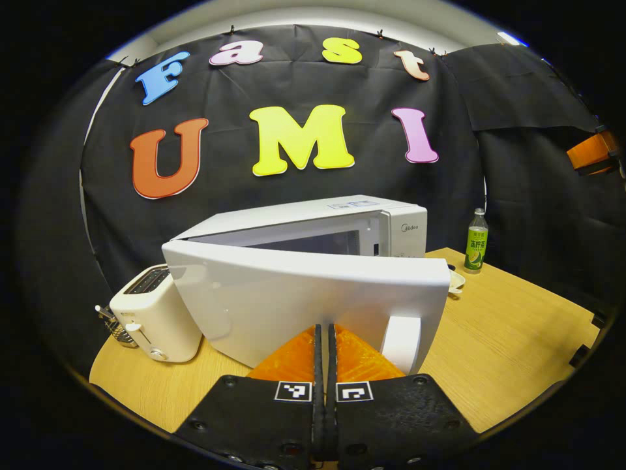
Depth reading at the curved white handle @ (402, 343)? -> 9.9 centimetres
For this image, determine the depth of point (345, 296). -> 12.7 centimetres
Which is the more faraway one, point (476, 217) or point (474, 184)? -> Point (474, 184)
